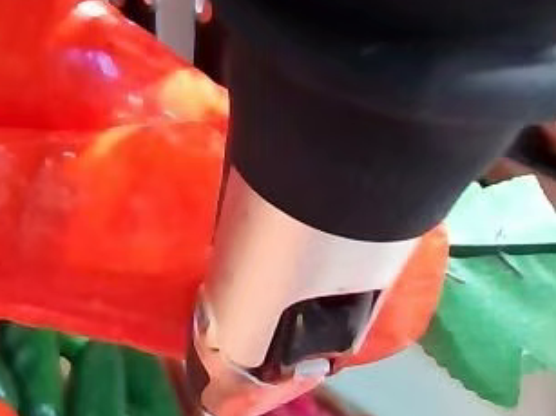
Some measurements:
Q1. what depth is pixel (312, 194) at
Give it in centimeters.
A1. Roughly 7.4 cm.

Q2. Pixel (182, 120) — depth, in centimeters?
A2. Roughly 11.6 cm.

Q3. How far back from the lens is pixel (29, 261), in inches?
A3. Roughly 4.3 in.

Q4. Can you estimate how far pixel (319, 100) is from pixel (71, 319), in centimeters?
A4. Roughly 7.7 cm.

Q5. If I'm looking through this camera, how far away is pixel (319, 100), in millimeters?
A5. Roughly 65 mm.

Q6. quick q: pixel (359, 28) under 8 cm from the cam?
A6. Yes.

